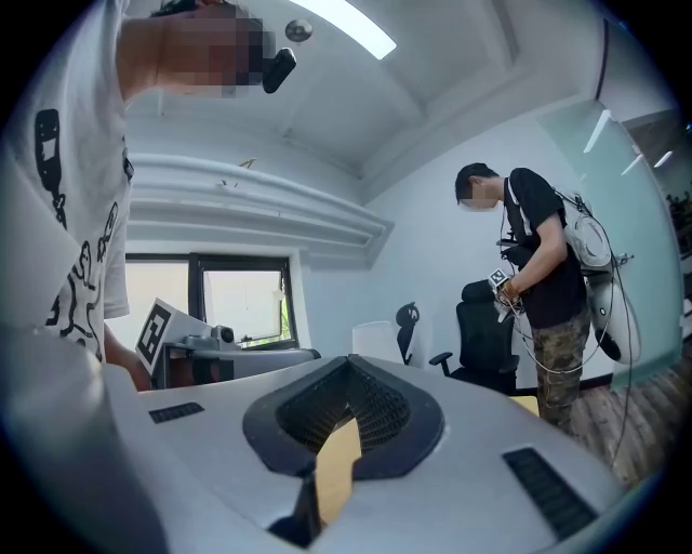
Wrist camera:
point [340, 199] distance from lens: 130 centimetres
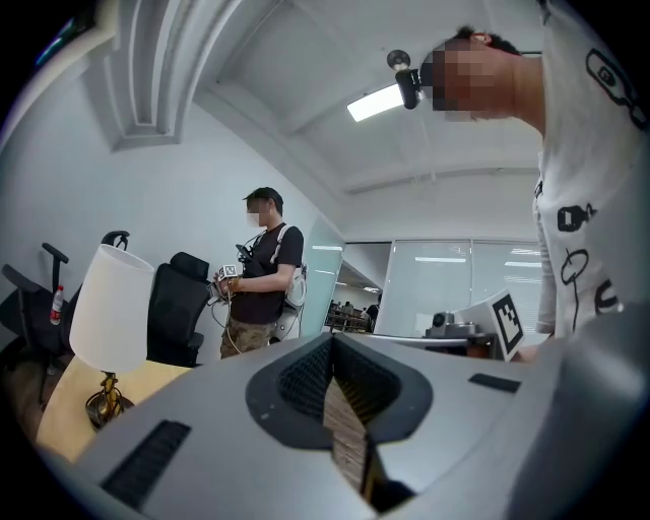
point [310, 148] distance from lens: 214 centimetres
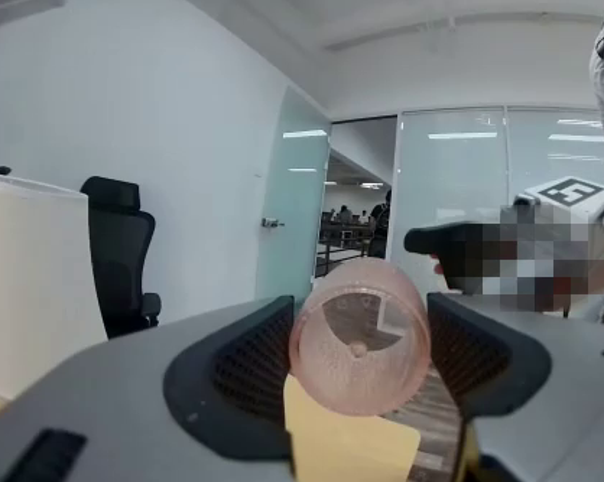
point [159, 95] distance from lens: 113 centimetres
